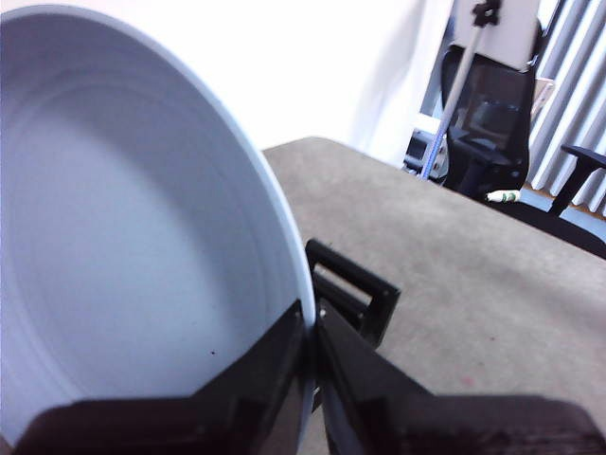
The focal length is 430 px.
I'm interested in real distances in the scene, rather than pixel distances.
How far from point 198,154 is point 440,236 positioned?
24.59 inches

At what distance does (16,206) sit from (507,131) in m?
1.820

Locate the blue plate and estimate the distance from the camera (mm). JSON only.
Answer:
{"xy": [124, 238], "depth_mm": 165}

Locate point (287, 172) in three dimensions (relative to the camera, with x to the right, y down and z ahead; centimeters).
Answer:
(-4.2, -10.4, 80.2)

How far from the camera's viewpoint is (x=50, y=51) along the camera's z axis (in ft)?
0.468

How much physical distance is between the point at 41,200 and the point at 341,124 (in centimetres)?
98.8

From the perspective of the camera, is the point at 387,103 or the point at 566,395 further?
the point at 387,103

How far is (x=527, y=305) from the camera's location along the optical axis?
1.966ft

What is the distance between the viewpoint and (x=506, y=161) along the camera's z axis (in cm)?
126.0

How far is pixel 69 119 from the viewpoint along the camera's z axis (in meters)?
0.157

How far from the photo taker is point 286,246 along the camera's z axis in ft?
0.418

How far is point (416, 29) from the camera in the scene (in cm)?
120.1

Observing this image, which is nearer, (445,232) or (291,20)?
(445,232)

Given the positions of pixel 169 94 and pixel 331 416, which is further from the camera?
pixel 169 94

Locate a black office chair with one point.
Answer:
[492,124]

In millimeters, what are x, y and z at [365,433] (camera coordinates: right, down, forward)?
(9, 33, 69)

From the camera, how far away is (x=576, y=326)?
58.1cm

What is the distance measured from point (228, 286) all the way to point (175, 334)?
3.0 cm

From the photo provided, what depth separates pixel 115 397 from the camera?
0.175 metres
